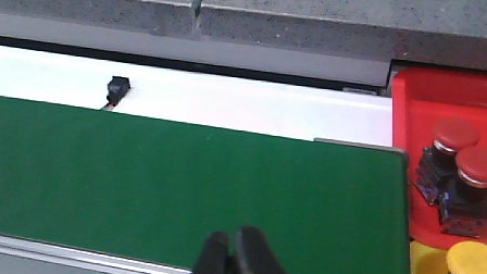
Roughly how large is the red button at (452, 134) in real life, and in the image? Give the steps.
True size ≈ 3.5 cm
Endpoints: (434, 134), (478, 134)
Apparent size = 478 - 434 = 44 px
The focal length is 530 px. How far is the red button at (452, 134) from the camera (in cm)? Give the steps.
Depth = focal length × true size / apparent size = 530 × 3.5 / 44 = 42.2 cm
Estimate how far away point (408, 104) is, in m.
0.599
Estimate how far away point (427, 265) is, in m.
0.421
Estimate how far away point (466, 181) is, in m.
0.424
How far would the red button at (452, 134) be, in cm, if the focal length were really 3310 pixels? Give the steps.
Depth = focal length × true size / apparent size = 3310 × 3.5 / 44 = 263.3 cm
